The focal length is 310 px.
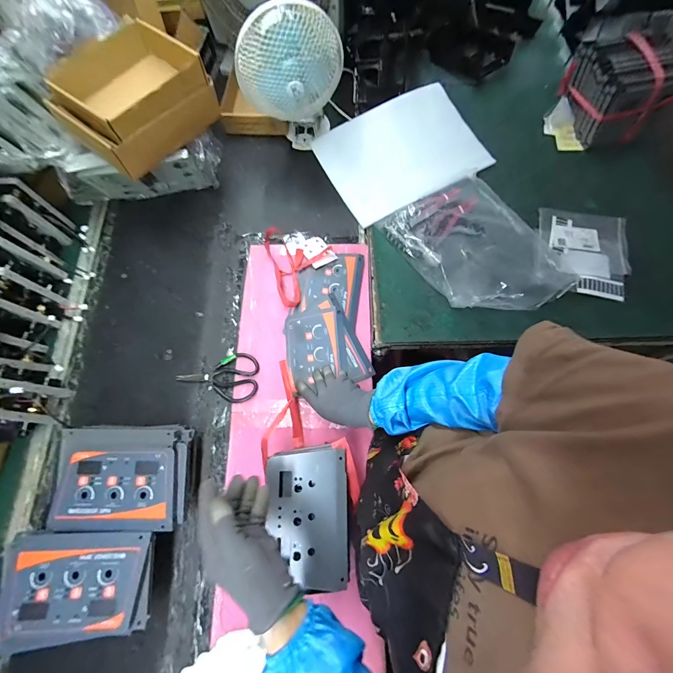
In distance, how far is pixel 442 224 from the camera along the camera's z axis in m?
0.75

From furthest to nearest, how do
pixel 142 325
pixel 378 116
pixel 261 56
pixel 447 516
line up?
1. pixel 378 116
2. pixel 142 325
3. pixel 261 56
4. pixel 447 516

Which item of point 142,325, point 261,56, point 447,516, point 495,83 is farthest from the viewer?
point 495,83

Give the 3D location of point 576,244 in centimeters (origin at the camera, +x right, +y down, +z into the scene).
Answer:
(58.3, -22.3, 76.5)

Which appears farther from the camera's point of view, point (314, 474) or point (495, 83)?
point (495, 83)

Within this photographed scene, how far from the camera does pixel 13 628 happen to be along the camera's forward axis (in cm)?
46.2

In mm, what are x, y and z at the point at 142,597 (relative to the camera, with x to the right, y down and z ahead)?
(-301, 403, 486)

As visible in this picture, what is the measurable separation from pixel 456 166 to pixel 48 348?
1.08m

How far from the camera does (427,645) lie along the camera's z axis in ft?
0.81

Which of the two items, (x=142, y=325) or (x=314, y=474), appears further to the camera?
(x=142, y=325)

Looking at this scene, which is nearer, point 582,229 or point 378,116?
point 582,229

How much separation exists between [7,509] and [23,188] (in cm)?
66.0

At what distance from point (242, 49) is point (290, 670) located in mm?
930

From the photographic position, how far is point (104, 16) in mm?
623

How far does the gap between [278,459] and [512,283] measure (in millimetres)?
627

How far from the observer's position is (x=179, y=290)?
2.398 feet

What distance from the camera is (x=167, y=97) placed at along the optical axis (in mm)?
591

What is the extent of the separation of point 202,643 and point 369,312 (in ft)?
2.20

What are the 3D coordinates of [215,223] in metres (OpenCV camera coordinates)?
(-0.304, -0.283, 0.790)

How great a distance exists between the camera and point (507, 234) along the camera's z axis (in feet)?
2.48

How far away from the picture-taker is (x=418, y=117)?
2.712 feet

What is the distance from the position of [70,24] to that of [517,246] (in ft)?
3.25

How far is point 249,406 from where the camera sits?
644mm
